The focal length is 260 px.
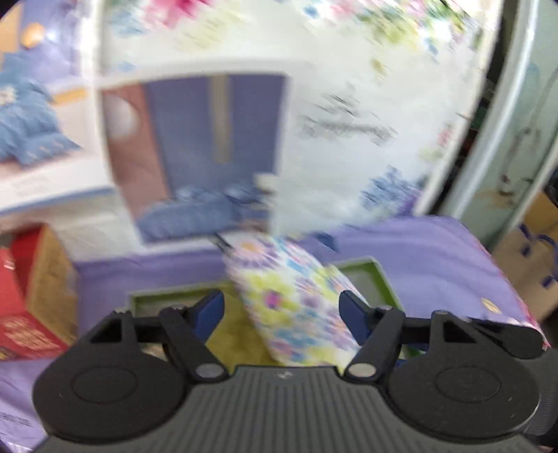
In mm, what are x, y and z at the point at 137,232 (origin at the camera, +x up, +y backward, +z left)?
(-2, -286, 187)

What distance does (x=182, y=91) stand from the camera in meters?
0.172

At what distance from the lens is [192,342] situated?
0.238 feet

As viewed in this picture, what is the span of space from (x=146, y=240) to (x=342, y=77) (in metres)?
0.298

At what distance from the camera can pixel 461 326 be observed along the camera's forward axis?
75mm

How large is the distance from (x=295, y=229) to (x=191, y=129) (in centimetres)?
20.7

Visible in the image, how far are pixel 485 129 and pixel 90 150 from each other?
2.063 feet

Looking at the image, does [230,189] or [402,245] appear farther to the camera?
[402,245]

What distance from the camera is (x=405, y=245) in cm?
40.3

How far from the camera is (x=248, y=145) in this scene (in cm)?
23.1

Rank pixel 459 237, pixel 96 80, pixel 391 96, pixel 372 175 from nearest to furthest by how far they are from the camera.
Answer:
1. pixel 96 80
2. pixel 391 96
3. pixel 372 175
4. pixel 459 237

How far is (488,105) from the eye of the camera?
1.168 feet

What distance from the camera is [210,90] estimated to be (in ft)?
0.579

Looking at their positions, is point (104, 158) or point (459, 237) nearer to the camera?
point (104, 158)

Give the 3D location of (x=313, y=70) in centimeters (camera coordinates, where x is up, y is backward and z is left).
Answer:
(15.2, -21.2, -2.4)

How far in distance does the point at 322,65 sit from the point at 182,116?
0.137 metres

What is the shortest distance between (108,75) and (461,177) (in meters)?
0.618

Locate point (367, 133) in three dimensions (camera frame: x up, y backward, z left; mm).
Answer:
(117, -287, -96)

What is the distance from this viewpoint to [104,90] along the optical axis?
15.0cm

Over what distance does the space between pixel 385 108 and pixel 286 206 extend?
0.174m

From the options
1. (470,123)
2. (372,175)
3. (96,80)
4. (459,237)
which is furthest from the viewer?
(459,237)

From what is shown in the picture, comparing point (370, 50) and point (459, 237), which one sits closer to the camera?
point (370, 50)

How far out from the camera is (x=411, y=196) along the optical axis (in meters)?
0.414
